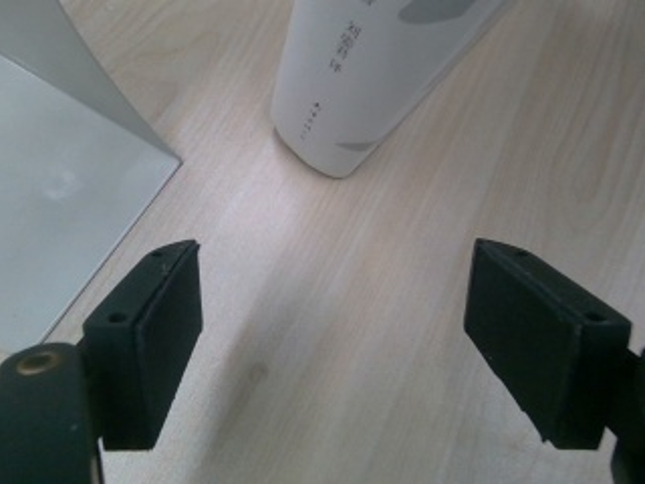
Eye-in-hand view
The camera sees the surface at <65, 376> at a depth of 6 cm.
The range from the camera to the surface at <392, 452> is 14 cm.
In this image, the depth of the surface at <45, 85> is roughly 16 cm.
The depth of the surface at <71, 172> is 15 cm.
Measured point to point, the surface at <127, 422> and the surface at <71, 172> are 12 cm apart.
The range from the camera to the surface at <575, 418> is 7 cm.
Of the surface at <426, 180> and the surface at <127, 422>, the camera is farther from the surface at <426, 180>.
The surface at <575, 418> lies at a distance from the surface at <392, 452> of about 7 cm.
